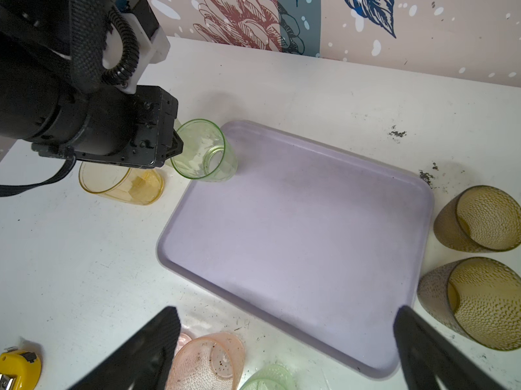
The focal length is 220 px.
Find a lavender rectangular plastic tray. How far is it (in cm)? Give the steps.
Pixel: (302, 239)
Edge pixels: (268, 321), (357, 157)
Size in pixels = sqrt((357 - 268)^2 + (321 - 157)^2) = 187 px
Physical size: about 27.5 cm
Depth = focal length * physical size / size in pixels = 220 * 27.5 / 187 = 32.4 cm
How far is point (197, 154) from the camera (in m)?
0.331
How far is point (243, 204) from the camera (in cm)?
37.1
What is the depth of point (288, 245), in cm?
34.0
